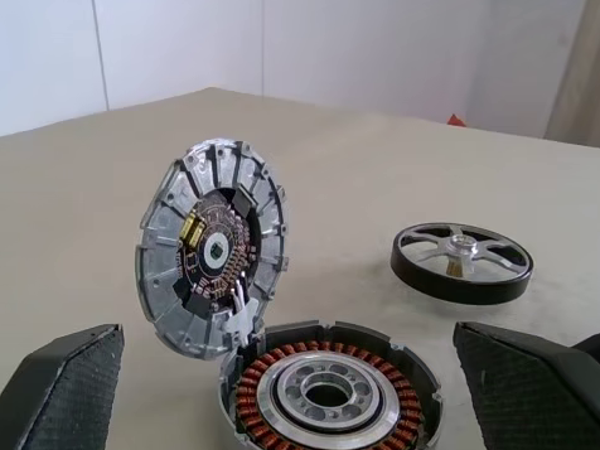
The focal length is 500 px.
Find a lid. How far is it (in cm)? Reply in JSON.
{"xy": [211, 253], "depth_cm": 20.7}
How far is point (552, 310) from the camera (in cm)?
29.7
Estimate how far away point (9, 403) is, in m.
0.068
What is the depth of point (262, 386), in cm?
21.1
